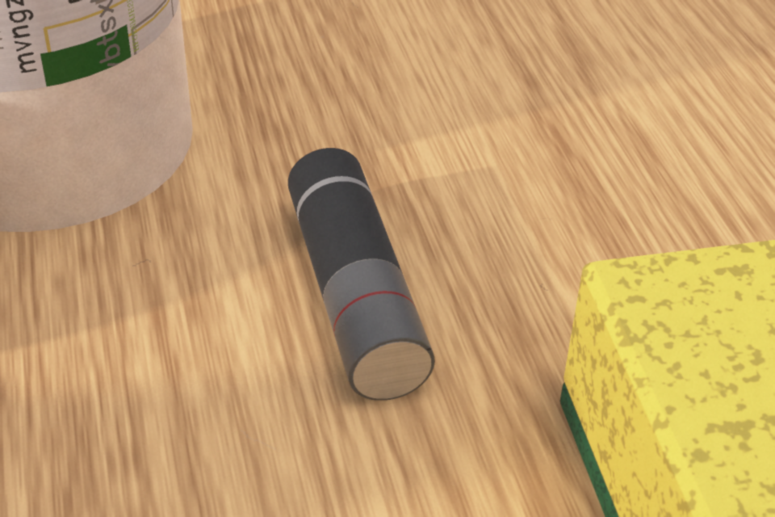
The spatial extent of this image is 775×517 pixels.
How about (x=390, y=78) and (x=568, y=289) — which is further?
(x=390, y=78)

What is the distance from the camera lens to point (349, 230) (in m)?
0.27

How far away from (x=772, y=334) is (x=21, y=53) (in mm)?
163

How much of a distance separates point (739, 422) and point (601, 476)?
41 millimetres

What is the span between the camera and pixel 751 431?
20.6 centimetres

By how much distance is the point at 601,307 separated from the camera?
22.9cm

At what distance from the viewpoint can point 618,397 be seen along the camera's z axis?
224 mm

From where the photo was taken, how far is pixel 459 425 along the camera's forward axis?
10.14 inches

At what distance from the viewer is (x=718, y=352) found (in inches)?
8.64

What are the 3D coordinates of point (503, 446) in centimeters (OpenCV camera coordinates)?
(2.3, 3.8, 25.4)

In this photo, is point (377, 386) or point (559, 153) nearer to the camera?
point (377, 386)

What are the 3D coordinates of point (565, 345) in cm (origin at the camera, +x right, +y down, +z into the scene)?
(3.9, 1.9, 27.5)

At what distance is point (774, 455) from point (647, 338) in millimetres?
31

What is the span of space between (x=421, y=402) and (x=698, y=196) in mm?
100

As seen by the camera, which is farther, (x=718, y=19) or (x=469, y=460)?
(x=718, y=19)

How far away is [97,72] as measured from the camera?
0.914ft

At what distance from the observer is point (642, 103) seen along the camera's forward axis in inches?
13.56

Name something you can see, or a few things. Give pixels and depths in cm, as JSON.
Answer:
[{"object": "battery", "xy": [359, 277], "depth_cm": 26.3}]
